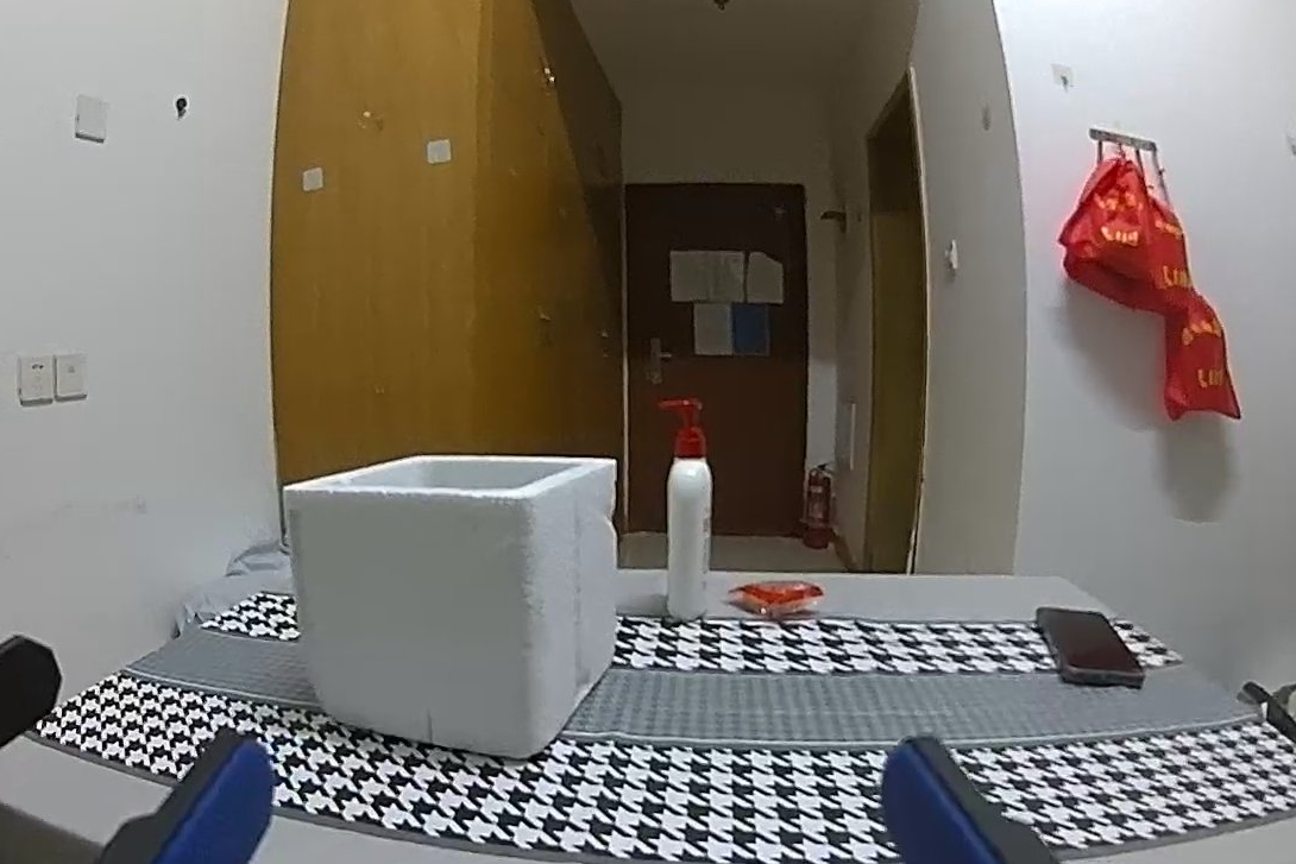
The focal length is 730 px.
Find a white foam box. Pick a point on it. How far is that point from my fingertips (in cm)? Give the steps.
Where the fingertips would meet: pixel (581, 729), depth ≈ 12.9 cm
White foam box: pixel (452, 580), depth ≈ 41.2 cm
Forward = object depth − fingertip depth = 41.2 − 12.9 = 28.3 cm
Right of the fingertips ≈ -7.1 cm
Down from the fingertips ≈ -0.7 cm
Straight-line distance = √(forward² + right² + down²) = √(28.3² + (-7.1)² + (-0.7)²) = 29.2 cm
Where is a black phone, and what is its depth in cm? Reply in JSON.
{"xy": [1086, 650], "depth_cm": 50.5}
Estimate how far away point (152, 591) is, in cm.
139.6
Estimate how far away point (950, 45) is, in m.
1.521
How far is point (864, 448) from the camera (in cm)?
312.1
